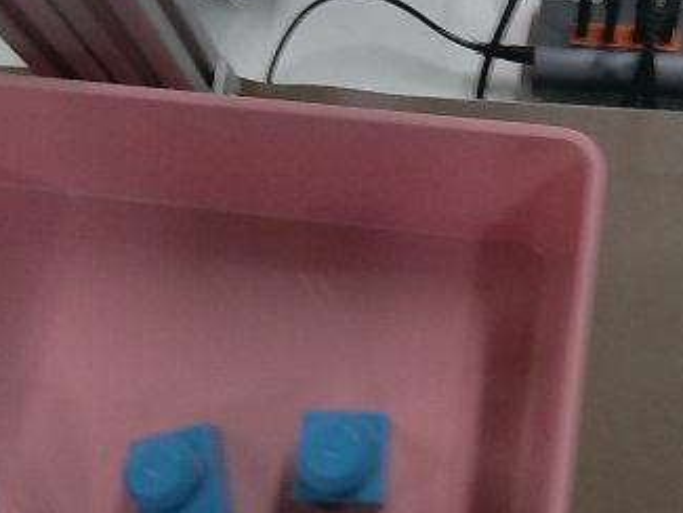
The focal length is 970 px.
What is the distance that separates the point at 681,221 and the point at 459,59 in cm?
19.4

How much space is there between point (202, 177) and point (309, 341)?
0.258 feet

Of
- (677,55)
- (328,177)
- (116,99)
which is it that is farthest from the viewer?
(677,55)

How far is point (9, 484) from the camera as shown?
0.403 m

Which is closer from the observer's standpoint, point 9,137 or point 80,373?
point 9,137

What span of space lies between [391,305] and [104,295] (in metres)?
0.121

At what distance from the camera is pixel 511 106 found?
0.418 metres

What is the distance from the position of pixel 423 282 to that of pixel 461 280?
0.051 ft

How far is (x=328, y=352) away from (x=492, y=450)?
0.076 m

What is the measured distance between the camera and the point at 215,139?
352 mm

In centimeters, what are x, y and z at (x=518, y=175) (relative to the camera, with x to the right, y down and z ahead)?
(6.2, -2.8, 33.4)

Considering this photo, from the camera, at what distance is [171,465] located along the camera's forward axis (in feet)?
1.151

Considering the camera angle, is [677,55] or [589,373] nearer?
[589,373]

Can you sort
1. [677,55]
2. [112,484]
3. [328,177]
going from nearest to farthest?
[328,177], [112,484], [677,55]

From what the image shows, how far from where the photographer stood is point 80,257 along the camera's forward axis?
424 mm

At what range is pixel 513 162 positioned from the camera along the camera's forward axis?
325 mm

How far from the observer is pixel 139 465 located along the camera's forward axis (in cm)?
35.2

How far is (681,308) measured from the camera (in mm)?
384

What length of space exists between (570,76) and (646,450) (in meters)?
0.213

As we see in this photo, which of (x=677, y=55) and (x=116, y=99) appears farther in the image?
(x=677, y=55)

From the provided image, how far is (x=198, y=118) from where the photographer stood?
33.6cm

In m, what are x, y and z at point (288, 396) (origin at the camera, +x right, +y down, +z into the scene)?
(-0.021, 0.056, 0.395)

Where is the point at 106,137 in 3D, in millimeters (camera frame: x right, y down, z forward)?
(-87, -44, 368)
